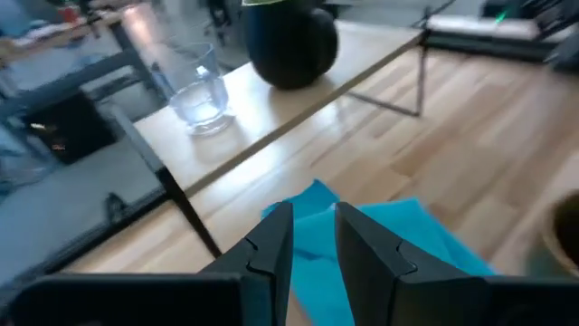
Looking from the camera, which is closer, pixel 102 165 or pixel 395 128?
pixel 395 128

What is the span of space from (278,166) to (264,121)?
0.595 feet

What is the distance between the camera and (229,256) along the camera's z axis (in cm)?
6.4

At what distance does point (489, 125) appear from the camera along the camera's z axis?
18.63 inches

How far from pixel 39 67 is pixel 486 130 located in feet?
10.46

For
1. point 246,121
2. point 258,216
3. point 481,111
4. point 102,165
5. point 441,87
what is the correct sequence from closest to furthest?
point 246,121, point 258,216, point 481,111, point 441,87, point 102,165

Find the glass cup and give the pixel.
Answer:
(201, 93)

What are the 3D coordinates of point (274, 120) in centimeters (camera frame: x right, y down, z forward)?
(-2.0, -5.1, 33.9)

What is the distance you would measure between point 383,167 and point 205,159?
0.904ft

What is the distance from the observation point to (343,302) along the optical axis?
0.32 meters

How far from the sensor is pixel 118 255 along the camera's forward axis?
1.563 ft

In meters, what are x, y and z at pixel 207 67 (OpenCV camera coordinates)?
(-0.091, -0.106, 0.316)

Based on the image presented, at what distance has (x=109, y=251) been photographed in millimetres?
487

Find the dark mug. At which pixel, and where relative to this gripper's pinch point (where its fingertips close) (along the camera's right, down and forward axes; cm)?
(291, 45), offset (-1.0, -15.4, 22.1)

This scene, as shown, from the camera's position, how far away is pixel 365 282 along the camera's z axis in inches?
2.89

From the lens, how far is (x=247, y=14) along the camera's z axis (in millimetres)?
327

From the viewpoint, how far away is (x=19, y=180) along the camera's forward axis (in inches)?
87.70

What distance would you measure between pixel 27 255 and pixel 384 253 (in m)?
2.25
